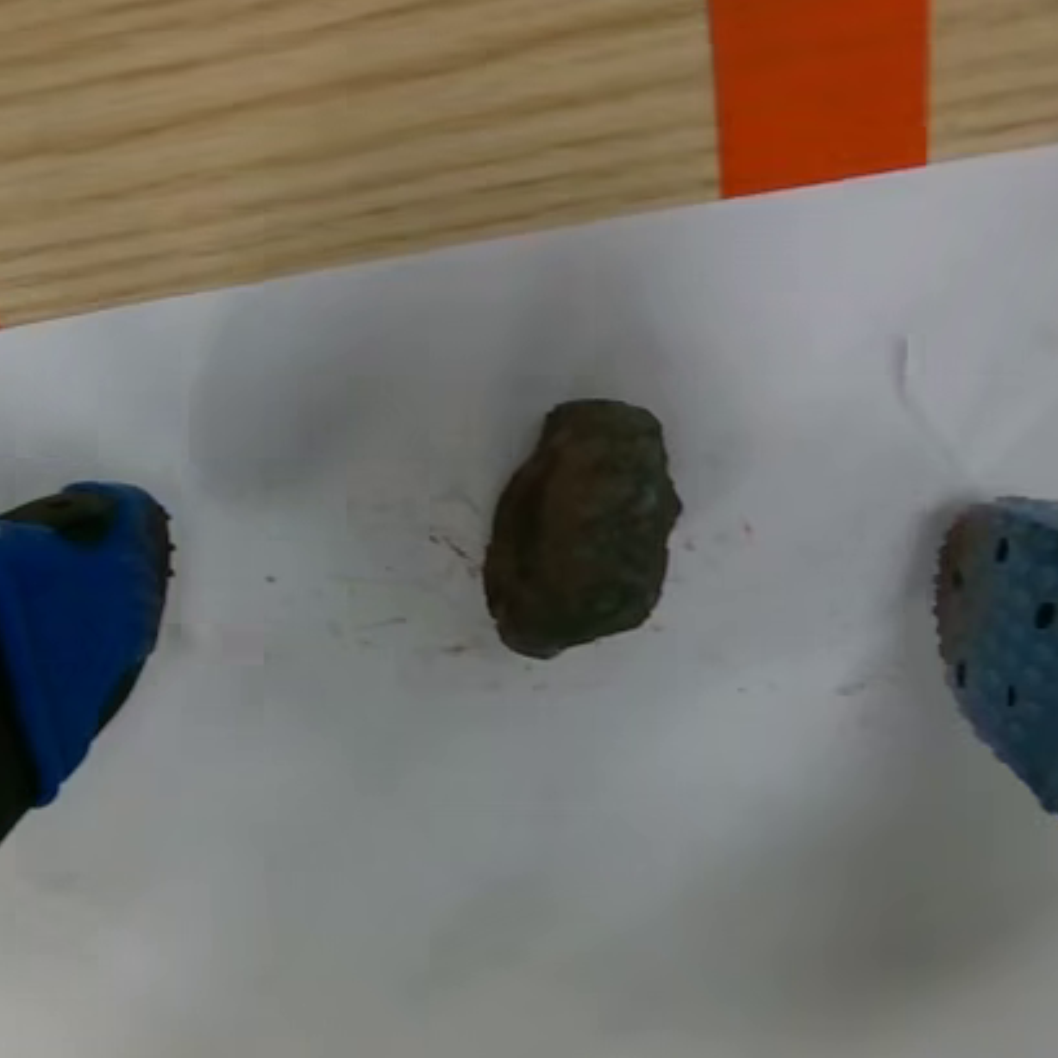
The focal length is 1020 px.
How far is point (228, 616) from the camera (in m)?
0.14
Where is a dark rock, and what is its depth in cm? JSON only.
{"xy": [588, 513], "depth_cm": 10.6}
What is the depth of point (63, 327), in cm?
11.9
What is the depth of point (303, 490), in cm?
12.6
